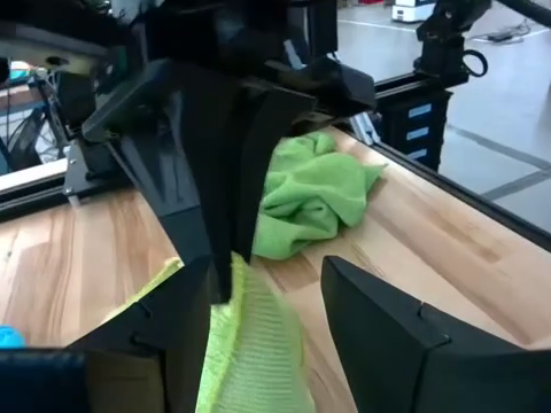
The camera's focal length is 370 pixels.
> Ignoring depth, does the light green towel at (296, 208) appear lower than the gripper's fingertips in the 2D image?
No.
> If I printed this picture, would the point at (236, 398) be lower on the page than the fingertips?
Yes.
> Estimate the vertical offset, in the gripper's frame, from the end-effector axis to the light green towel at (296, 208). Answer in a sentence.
The up/down offset of the light green towel at (296, 208) from the tool axis, in the gripper's frame, is 7.4 centimeters down.
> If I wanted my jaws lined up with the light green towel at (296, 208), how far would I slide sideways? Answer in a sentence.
The lateral shift required before the jaws line up with the light green towel at (296, 208) is 4.9 centimeters to the right.
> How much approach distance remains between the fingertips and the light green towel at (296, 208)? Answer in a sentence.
The approach depth from the fingertips to the light green towel at (296, 208) is about 26.7 centimeters.
